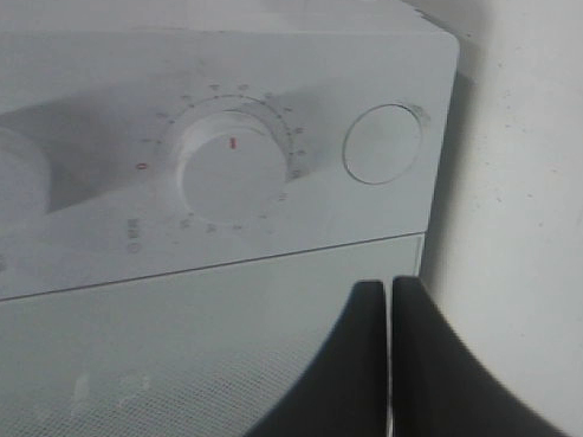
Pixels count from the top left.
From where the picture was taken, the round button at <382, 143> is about 23.9 cm away.
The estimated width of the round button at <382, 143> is 3.5 cm.
